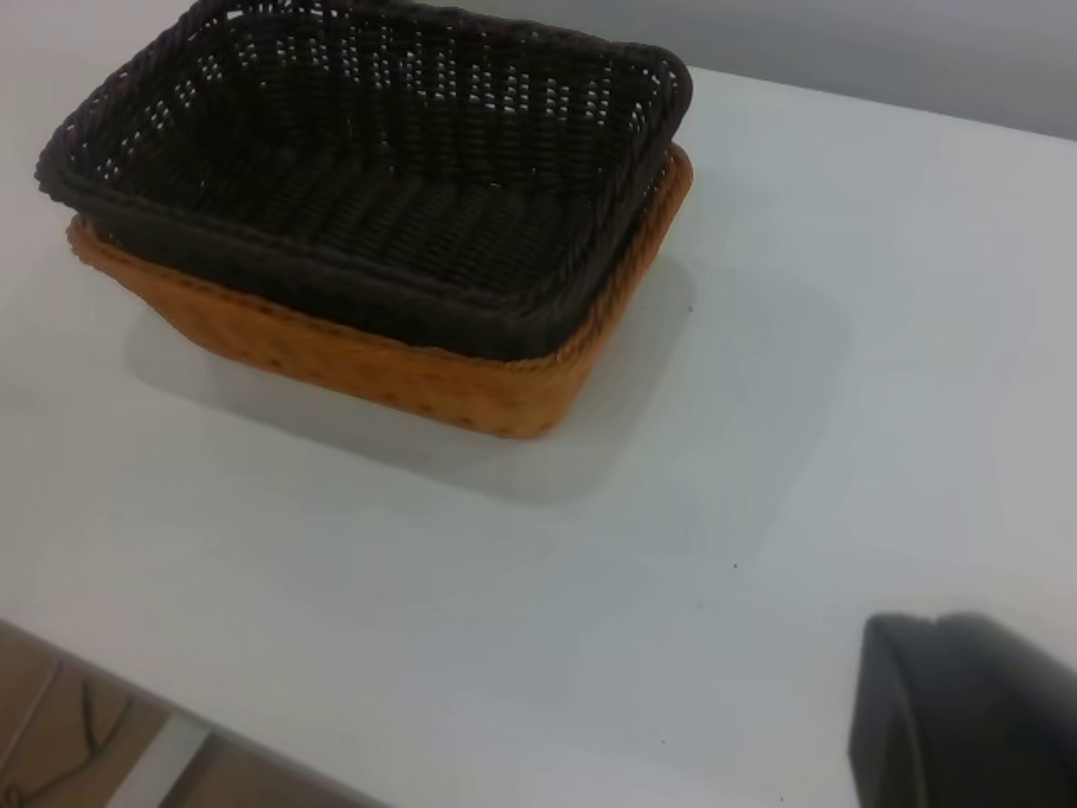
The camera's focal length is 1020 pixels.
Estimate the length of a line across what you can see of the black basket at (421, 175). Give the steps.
Actual size ≈ 29.2 cm
Edge pixels: (82, 105), (633, 215)
Size in pixels = sqrt((633 - 82)^2 + (215 - 105)^2) = 562 px
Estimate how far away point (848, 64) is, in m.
0.802
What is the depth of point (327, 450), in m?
0.543
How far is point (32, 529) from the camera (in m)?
0.519
